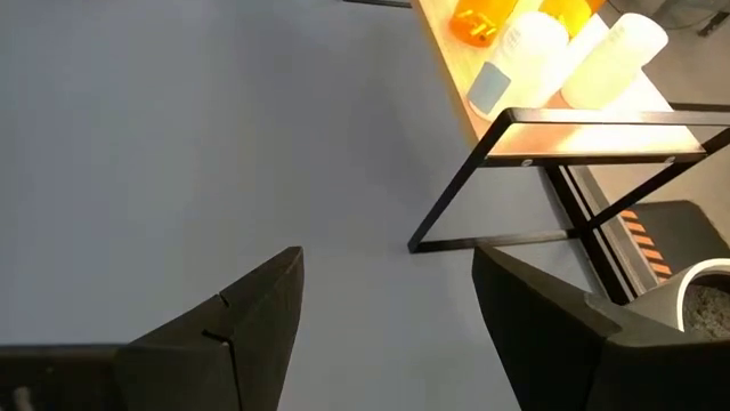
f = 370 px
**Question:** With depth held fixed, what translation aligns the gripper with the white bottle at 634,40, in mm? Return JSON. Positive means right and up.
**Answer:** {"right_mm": 160, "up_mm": 70}

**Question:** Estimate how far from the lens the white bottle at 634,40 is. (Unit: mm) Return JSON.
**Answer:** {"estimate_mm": 229}

